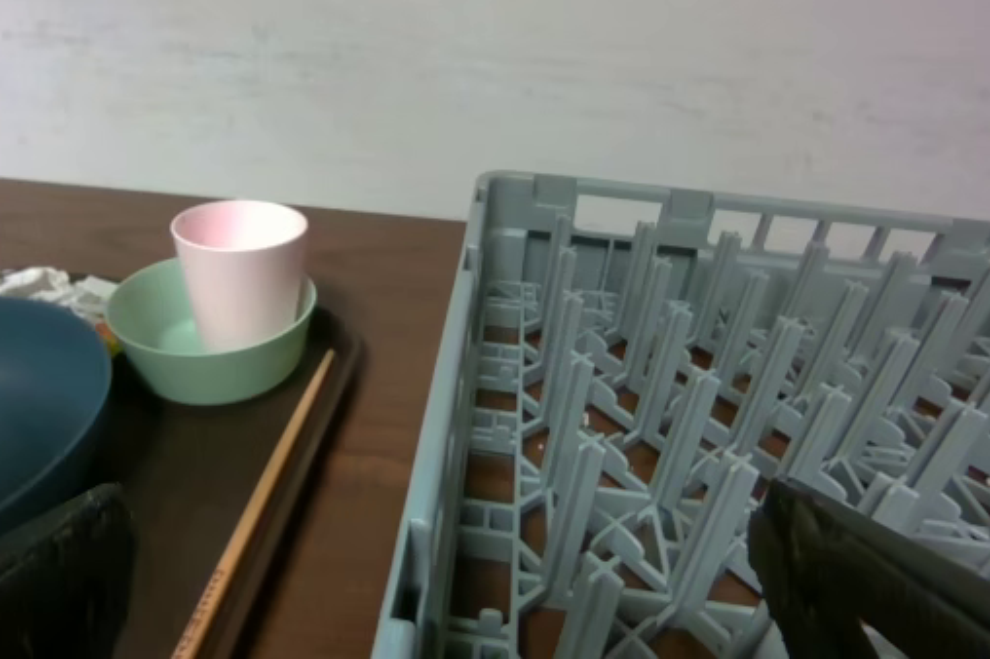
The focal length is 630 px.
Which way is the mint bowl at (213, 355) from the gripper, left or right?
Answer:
Left
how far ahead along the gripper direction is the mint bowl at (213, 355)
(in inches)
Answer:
About 8.5 inches
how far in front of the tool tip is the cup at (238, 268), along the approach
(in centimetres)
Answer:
About 24.2 centimetres
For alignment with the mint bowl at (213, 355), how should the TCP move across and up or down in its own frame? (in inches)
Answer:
Left: 4.6 inches, down: 3.5 inches
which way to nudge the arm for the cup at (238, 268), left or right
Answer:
Left
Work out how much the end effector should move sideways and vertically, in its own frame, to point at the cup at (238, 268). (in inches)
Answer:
Left: 4.1 inches, down: 2.0 inches
